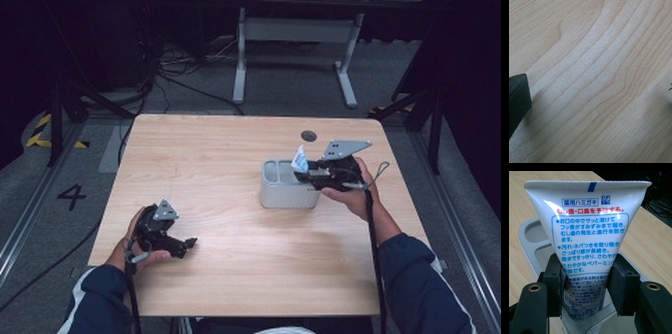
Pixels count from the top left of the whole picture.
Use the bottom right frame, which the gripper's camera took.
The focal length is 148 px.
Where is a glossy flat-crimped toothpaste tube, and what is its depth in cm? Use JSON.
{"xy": [586, 225], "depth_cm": 7.6}
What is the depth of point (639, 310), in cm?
7.0
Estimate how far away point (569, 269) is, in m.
0.082
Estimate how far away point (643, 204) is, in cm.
166.7
